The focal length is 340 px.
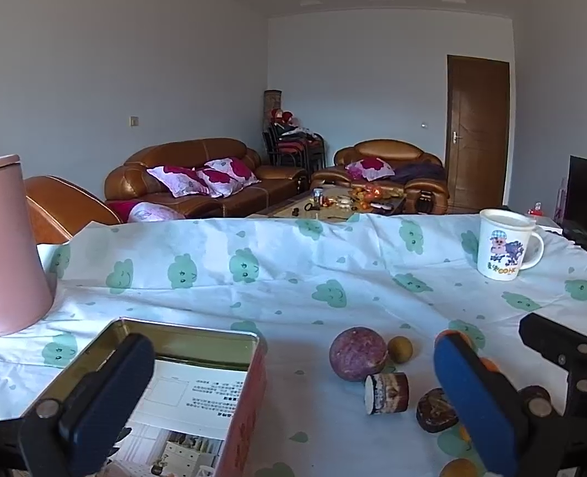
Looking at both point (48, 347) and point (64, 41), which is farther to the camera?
point (64, 41)

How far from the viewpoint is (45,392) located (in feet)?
0.585

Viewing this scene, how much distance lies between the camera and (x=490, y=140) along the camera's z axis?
145.73 inches

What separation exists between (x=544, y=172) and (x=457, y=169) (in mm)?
1434

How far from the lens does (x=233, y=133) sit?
402.9 cm

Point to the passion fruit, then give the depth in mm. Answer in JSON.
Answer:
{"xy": [358, 354], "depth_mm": 261}

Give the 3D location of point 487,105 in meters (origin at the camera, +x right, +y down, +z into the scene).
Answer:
(2.504, -1.725, 3.590)

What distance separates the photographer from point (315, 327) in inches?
14.19

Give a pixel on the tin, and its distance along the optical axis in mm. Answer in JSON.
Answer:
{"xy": [171, 442], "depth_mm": 203}

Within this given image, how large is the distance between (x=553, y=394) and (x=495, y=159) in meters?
4.418

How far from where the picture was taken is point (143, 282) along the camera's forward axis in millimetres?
446

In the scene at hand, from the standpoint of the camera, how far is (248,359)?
0.934 ft

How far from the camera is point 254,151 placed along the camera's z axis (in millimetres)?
4134

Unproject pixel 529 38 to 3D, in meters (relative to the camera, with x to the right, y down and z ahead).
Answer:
(2.635, -2.235, 2.563)

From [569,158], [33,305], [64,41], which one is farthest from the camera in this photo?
[569,158]

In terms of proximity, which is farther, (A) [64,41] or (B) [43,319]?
(A) [64,41]

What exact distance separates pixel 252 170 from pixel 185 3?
6.800 ft

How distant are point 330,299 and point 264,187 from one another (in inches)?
110.78

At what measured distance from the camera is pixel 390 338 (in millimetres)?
338
